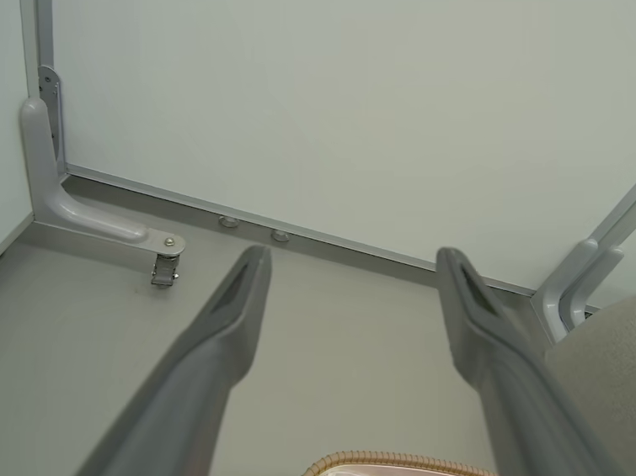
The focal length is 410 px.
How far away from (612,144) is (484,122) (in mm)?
207

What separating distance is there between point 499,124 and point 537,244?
0.829 feet

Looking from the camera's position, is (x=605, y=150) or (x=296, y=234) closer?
(x=605, y=150)

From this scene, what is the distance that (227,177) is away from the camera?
713 mm

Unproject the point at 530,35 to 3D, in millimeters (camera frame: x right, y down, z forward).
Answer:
(281, -268, 548)

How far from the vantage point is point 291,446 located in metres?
0.498

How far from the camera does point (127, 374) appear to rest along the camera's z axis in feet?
1.659

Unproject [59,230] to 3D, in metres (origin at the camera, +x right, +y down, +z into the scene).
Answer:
(-0.385, -0.010, 0.637)

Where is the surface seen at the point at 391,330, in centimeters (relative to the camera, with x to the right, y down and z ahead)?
(12.9, 16.3, 71.7)

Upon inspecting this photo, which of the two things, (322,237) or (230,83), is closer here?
(230,83)

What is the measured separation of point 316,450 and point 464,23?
0.582 m

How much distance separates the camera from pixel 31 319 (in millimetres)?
517

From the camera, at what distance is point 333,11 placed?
55.2 cm

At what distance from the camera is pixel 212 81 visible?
615 millimetres

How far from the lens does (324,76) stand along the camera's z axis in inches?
23.69

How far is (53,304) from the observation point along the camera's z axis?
54.3 cm

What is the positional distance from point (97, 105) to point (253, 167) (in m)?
0.244

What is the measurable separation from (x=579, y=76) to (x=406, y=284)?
1.507ft

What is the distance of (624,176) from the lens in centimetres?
64.7

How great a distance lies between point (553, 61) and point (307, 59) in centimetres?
33.7

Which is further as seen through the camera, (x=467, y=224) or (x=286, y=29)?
(x=467, y=224)
